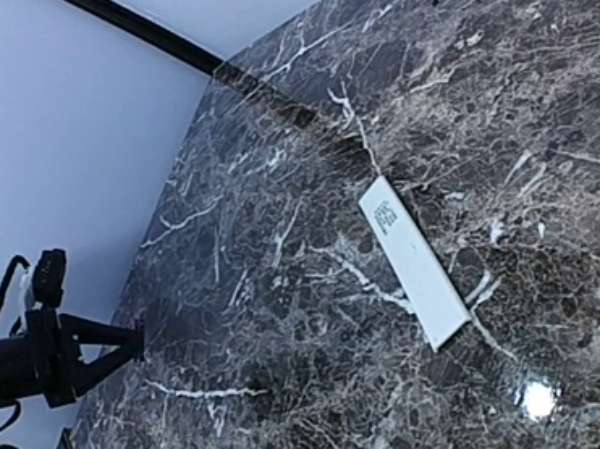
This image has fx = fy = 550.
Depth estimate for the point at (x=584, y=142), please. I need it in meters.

0.270 meters

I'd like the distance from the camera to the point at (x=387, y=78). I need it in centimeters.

46.5 centimeters

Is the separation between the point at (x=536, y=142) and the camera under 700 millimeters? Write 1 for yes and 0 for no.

1

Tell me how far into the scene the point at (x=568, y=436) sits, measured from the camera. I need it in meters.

0.211 meters

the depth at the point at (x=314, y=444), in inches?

13.6 inches

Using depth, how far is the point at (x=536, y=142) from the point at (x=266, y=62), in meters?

0.518 meters

